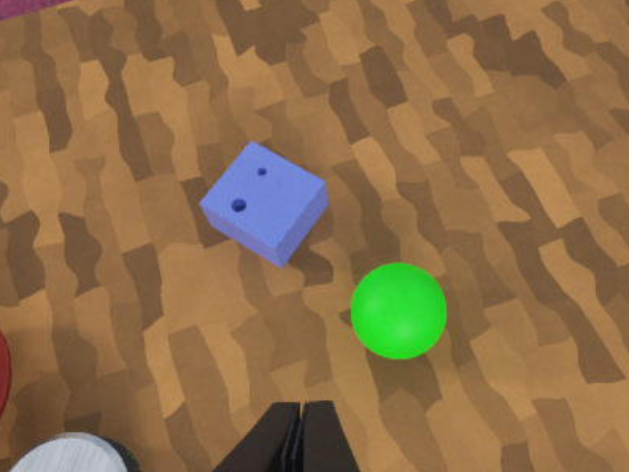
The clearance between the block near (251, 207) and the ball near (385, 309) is 2.6 inches.
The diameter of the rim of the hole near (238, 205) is 0.5 inches.
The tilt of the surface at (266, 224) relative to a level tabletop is 0°.
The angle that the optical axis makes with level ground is 65°.
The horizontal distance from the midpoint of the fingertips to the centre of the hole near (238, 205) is 8.0 inches.
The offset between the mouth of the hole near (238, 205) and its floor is 0.4 inches.
